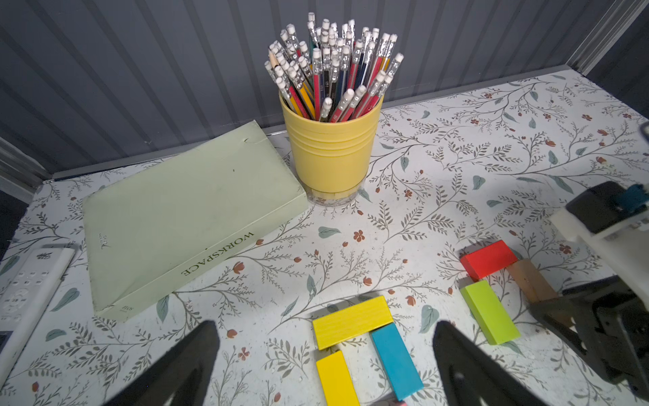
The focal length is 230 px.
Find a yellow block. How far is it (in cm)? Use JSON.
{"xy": [336, 327], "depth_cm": 25.8}
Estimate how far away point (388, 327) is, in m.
0.256
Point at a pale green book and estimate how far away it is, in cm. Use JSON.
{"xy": [176, 217], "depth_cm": 30.6}
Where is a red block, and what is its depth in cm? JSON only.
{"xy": [494, 257], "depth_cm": 29.1}
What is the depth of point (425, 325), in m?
0.268
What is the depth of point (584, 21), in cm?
49.1
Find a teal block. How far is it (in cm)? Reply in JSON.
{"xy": [400, 368], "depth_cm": 23.6}
